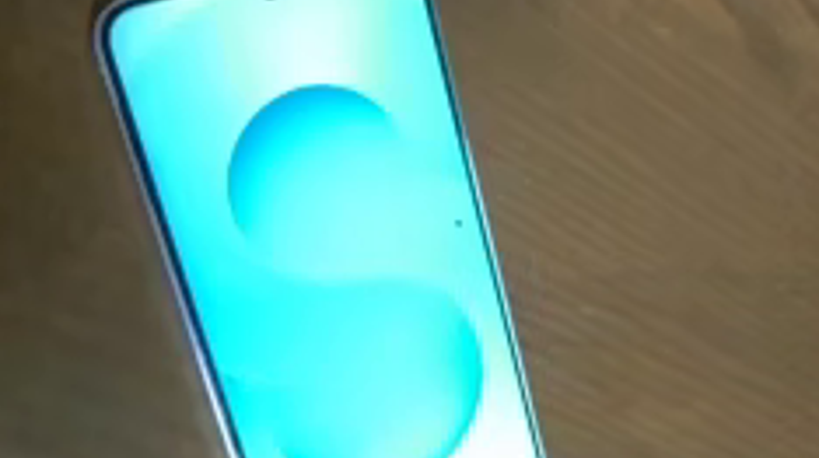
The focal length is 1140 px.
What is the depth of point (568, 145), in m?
0.281
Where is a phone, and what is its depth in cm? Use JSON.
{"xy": [267, 57], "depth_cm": 22.7}
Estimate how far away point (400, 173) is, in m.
0.246
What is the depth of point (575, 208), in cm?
28.5
